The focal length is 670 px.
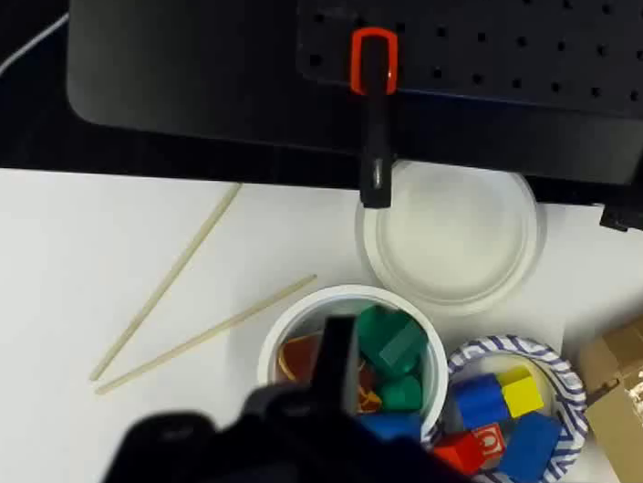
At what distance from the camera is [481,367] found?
605 mm

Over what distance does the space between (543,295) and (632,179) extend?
0.186 meters

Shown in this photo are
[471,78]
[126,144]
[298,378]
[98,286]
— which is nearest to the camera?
[471,78]

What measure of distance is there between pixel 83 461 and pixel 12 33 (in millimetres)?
909

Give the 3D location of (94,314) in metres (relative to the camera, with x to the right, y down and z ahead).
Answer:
(-0.195, 0.064, 0.613)

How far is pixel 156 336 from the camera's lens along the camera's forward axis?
0.613 metres

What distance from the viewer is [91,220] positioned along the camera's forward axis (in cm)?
60.3

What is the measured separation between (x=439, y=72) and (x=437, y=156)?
0.180 ft

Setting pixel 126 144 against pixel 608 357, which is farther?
pixel 126 144

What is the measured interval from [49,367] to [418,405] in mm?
325

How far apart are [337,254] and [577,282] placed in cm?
22.5

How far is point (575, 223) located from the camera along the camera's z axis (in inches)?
23.36

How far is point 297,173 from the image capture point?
0.711 m

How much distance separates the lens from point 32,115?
4.133 feet

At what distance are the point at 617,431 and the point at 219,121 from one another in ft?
1.388

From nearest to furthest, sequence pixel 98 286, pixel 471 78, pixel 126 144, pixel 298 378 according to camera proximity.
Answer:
pixel 471 78 → pixel 298 378 → pixel 98 286 → pixel 126 144

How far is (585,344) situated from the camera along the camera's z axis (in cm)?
59.8

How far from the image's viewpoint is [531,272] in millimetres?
600

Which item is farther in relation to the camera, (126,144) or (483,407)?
(126,144)

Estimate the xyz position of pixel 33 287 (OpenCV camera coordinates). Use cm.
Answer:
(-24.5, 4.0, 61.4)

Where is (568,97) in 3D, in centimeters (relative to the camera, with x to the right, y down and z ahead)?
(16.2, -9.5, 42.6)

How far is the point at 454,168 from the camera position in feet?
1.932
